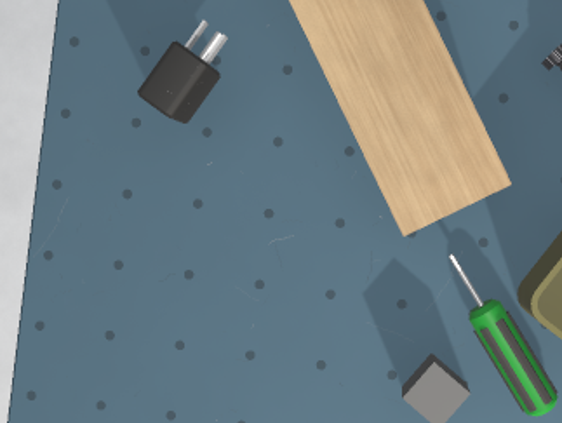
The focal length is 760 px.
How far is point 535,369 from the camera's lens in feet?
1.29

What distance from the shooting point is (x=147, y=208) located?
1.446 feet

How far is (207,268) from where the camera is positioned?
1.431ft

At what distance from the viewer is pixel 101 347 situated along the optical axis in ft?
1.46

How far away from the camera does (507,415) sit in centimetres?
41.3

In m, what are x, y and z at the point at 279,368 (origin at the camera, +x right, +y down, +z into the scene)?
(-0.001, 0.088, 0.431)

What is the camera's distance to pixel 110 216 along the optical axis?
17.47 inches

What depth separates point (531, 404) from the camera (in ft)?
1.28

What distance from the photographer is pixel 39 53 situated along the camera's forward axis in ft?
3.60

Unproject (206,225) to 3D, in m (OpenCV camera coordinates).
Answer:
(-0.041, 0.008, 0.436)
